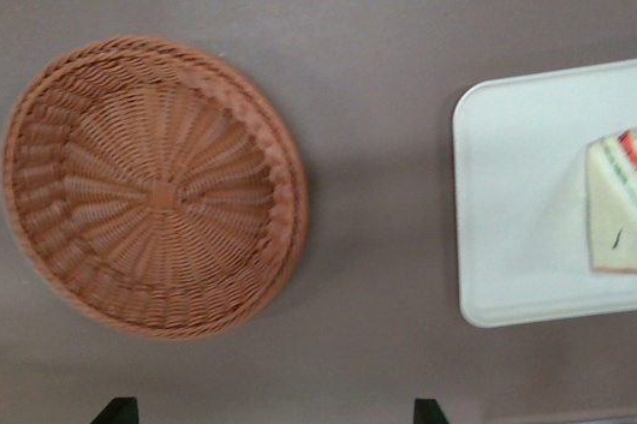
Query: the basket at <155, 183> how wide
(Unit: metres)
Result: Around 0.289 m, I'd say.
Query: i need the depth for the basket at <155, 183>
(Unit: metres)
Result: Depth: 0.477 m.
